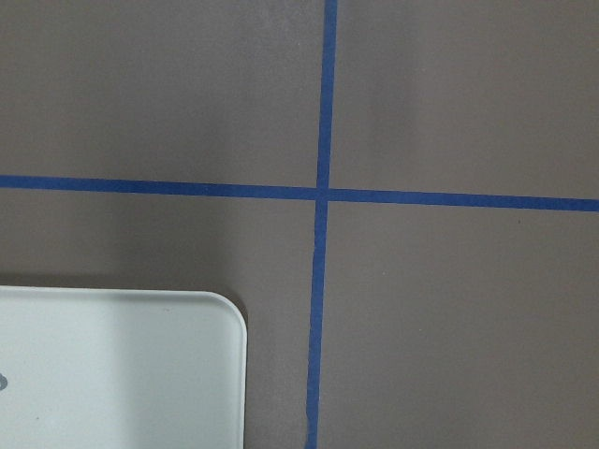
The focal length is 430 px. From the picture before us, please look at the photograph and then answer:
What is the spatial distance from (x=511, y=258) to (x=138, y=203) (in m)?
0.308

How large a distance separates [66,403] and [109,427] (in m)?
0.039

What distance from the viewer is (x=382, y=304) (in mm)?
355

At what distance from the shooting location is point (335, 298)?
0.354 metres

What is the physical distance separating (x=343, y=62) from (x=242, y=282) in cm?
19.6

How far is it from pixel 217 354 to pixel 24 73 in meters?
0.269

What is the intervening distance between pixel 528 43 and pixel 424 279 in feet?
0.692

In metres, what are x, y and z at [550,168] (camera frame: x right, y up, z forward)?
(0.208, 0.045, 0.356)

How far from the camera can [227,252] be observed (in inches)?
13.73

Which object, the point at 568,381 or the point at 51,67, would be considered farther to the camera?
the point at 568,381

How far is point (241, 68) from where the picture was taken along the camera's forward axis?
1.129ft

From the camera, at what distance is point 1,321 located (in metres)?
0.340

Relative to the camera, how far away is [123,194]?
0.344 meters

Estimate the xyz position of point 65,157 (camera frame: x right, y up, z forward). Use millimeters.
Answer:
(-185, 52, 342)

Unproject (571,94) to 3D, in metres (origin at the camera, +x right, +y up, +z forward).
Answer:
(0.224, 0.106, 0.355)

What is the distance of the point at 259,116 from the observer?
1.135 feet

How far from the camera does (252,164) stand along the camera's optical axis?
0.347 metres

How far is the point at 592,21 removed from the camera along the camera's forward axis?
0.353 metres

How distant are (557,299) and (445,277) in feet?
0.322
